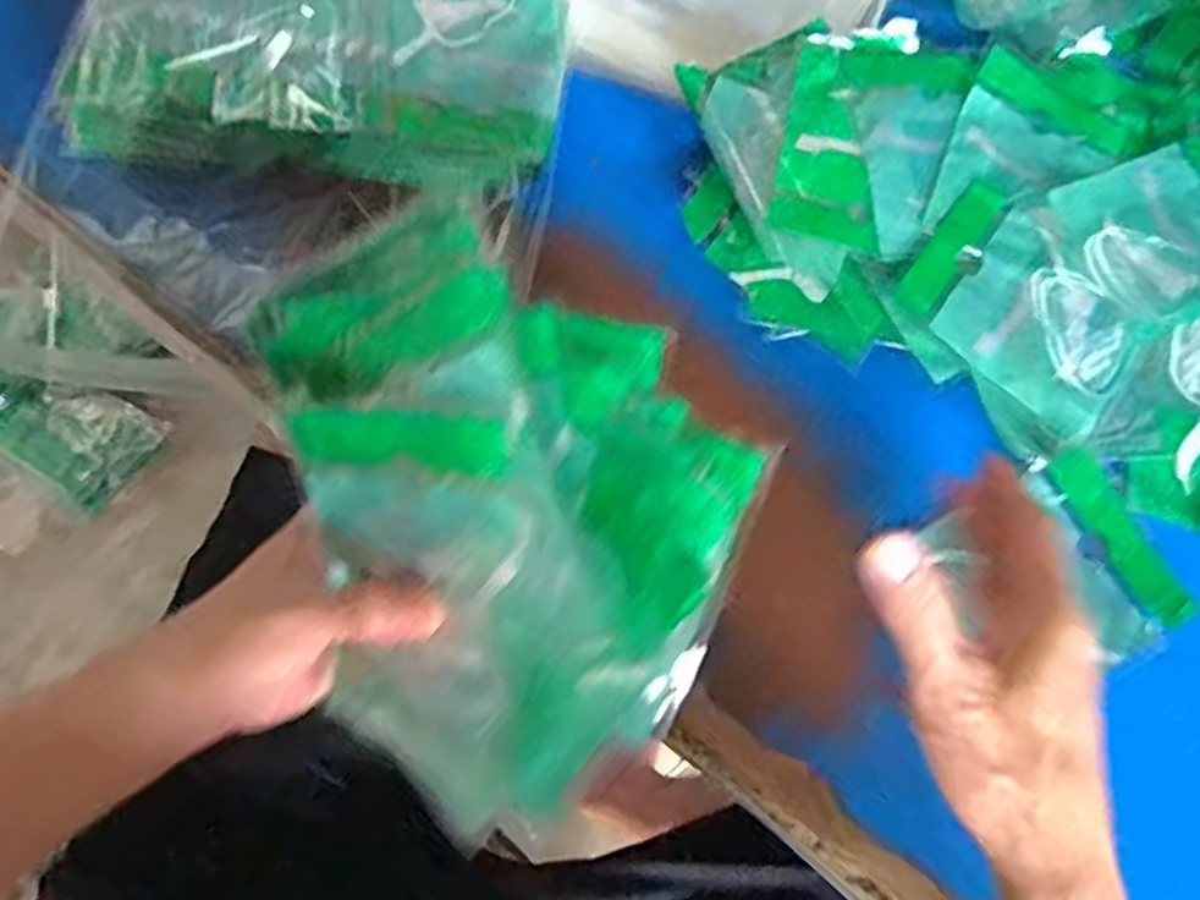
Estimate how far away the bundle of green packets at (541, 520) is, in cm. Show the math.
Endpoints: (294, 276), (665, 723)
True size ≈ 22.7 cm
Apparent size = √((665 − 294)² + (723 − 276)²) = 581 px
Focal length ≈ 900 px
Depth = focal length × true size ÷ apparent size = 900 × 22.7 ÷ 581 = 35.2 cm
